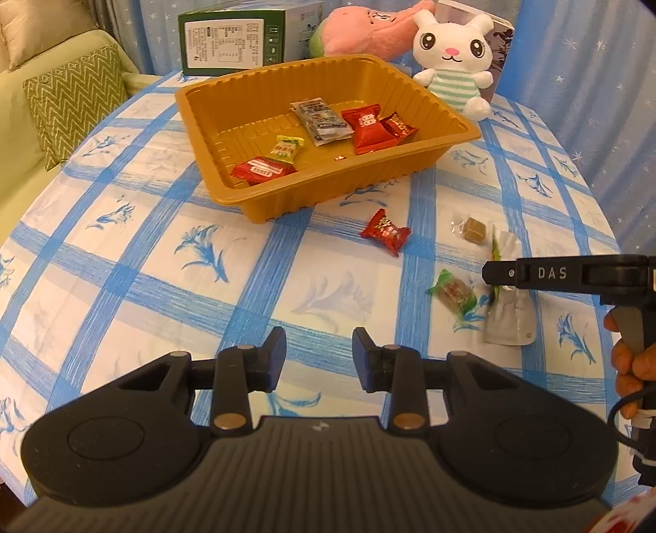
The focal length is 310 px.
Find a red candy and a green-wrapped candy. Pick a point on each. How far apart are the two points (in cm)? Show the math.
Red candy: pixel (385, 231), depth ≈ 25.0 cm
Green-wrapped candy: pixel (453, 293), depth ≈ 22.0 cm
Difference across the image ≈ 7.0 cm
Depth difference = 25.0 - 22.0 = 3.0 cm
Total distance = sqrt(difference across the image^2 + depth difference^2) = sqrt(7.0^2 + 3.0^2) = 7.6 cm
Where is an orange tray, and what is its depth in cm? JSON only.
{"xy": [230, 102], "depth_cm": 31.9}
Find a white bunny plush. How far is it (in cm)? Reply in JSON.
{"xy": [451, 53], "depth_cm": 33.6}
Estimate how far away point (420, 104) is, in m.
0.319
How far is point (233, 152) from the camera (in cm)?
31.7
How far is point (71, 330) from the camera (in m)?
0.185
